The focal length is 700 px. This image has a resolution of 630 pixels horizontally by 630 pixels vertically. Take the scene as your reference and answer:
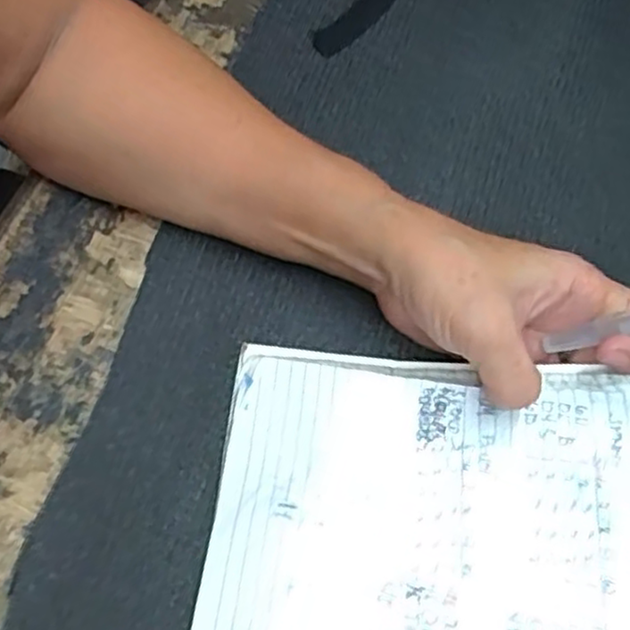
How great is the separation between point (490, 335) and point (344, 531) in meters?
0.096

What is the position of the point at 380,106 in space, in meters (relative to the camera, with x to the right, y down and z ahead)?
(0.037, -0.117, 0.382)

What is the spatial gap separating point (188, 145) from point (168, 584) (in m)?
0.178

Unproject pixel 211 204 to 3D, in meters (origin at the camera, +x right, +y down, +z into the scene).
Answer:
(-0.047, -0.050, 0.310)

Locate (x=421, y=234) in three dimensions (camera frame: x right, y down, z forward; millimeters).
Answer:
(43, -33, 283)

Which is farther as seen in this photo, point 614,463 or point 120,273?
point 120,273

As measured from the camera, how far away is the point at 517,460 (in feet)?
0.953

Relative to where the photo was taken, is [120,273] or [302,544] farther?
[120,273]

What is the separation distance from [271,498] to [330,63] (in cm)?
23.8

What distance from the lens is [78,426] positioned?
30.4cm

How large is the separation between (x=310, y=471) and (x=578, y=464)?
0.104 meters

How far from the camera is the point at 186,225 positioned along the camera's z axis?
325 mm

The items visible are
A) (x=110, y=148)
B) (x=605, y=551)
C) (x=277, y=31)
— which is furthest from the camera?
(x=277, y=31)

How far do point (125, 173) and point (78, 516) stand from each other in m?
0.145

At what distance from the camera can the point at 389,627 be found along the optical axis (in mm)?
268

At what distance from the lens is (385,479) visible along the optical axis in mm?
292

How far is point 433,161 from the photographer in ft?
1.228

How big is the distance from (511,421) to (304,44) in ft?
0.774

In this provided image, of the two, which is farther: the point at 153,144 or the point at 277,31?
the point at 277,31

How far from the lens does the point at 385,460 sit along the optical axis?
0.968 feet

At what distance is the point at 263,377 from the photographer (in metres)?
0.300

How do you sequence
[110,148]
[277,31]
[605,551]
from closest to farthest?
[605,551], [110,148], [277,31]

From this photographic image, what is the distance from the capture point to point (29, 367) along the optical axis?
309 mm
